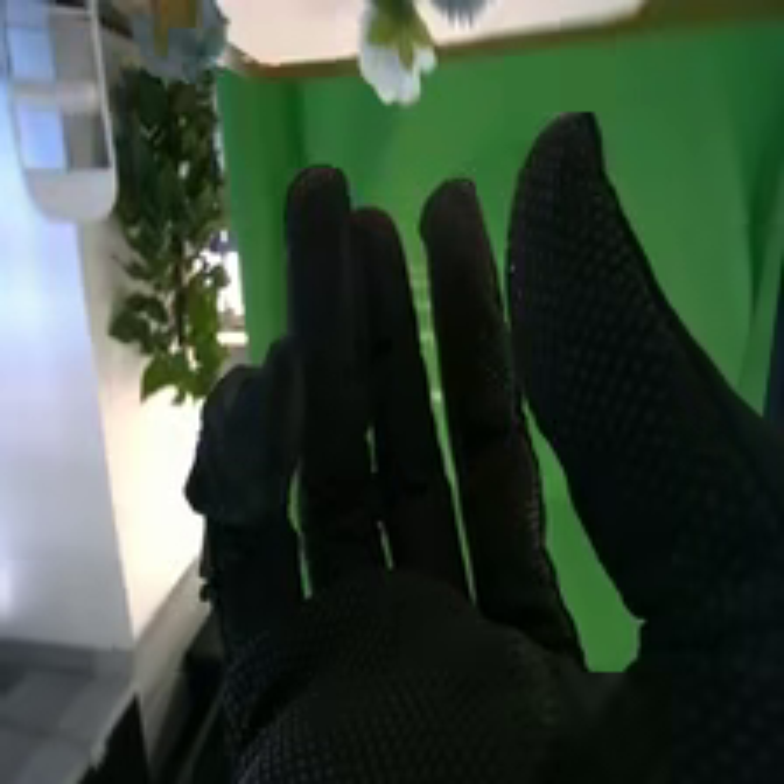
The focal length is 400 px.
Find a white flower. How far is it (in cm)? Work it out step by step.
Location: (397, 50)
Edge pixels: (362, 54), (432, 54)
Size in pixels = 432 − 362 = 70 px
True size ≈ 4.3 cm
Distance = focal length × true size / size in pixels = 400 × 4.3 / 70 = 24.6 cm
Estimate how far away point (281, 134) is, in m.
1.276
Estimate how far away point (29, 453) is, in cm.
242.8
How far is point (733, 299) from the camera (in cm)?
112.5
